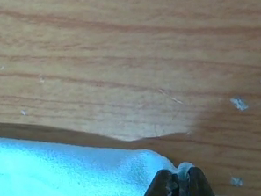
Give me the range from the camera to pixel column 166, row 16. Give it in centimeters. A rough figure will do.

Around 9 centimeters.

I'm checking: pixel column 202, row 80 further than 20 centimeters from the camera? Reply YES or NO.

NO.

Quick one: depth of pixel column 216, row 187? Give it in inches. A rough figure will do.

Around 4 inches.

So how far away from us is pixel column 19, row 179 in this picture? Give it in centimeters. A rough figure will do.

Around 13 centimeters.

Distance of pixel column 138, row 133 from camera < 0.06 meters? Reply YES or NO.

NO.

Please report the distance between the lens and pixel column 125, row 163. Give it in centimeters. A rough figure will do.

Around 11 centimeters.

